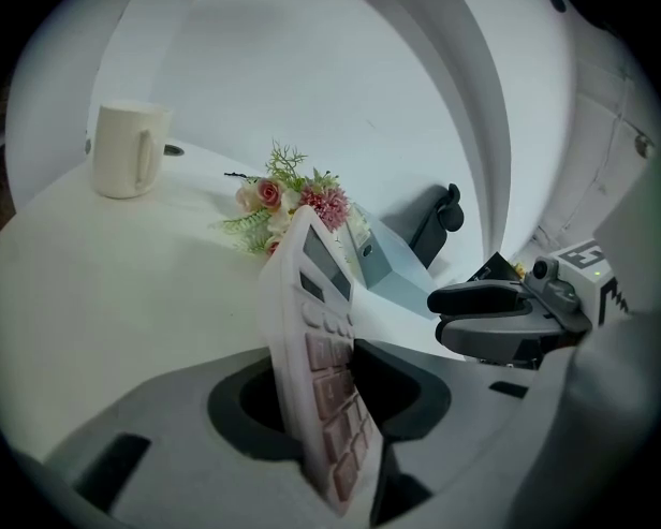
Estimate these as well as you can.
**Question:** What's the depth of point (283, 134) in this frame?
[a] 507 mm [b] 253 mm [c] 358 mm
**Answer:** c

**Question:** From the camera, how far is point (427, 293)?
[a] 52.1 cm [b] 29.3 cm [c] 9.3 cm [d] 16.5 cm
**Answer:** b

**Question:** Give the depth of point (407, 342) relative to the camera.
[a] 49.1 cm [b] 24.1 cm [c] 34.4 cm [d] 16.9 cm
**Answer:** b

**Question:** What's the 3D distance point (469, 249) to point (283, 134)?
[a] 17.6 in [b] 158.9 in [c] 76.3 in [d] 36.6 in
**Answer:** c

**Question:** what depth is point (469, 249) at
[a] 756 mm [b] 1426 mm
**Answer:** b

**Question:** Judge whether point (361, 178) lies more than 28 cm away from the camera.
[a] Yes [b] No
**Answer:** a

